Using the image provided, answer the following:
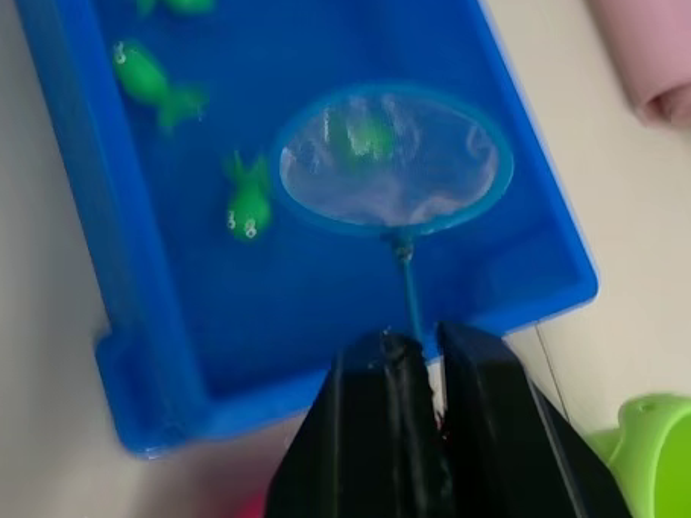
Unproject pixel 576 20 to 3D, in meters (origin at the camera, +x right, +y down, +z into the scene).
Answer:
(0.195, -0.201, 0.499)

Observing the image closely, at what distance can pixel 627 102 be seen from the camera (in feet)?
1.632

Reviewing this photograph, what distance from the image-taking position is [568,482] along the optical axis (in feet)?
0.193

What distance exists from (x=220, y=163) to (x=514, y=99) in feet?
0.410

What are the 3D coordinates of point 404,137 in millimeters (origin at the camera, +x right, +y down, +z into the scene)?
(21, -43, 211)

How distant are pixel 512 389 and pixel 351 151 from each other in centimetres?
14.9

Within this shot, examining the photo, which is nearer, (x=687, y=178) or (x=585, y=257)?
(x=585, y=257)

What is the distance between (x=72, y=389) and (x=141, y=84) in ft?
0.388

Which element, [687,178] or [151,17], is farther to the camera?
[687,178]

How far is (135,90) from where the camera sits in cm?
23.9

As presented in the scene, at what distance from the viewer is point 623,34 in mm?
508

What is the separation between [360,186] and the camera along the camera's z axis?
200mm

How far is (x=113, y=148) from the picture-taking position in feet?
0.559

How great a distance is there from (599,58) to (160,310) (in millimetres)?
461

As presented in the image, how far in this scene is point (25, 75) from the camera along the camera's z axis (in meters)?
0.236

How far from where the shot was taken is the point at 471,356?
2.93 inches

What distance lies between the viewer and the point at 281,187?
159 millimetres

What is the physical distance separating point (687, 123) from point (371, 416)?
22.76 inches

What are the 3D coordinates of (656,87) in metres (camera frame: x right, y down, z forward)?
(0.264, -0.145, 0.493)

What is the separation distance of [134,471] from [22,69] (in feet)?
0.517
